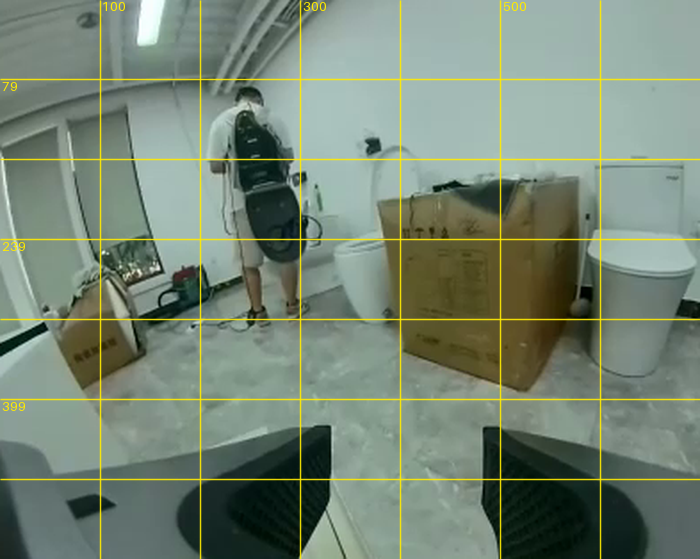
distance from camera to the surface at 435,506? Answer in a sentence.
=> It's roughly 0.5 metres from the lens.
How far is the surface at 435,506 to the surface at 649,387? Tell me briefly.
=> ~0.8 metres
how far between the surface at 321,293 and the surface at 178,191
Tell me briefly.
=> Estimated: 2.4 metres.
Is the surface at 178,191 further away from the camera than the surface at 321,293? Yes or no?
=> yes
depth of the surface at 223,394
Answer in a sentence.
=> It's 1.2 metres away.
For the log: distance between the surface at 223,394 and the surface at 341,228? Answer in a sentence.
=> I'd say 1.6 metres.
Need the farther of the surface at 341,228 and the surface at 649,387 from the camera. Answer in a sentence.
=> The farther one is the surface at 341,228.
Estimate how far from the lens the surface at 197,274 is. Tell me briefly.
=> Close to 3.1 metres.
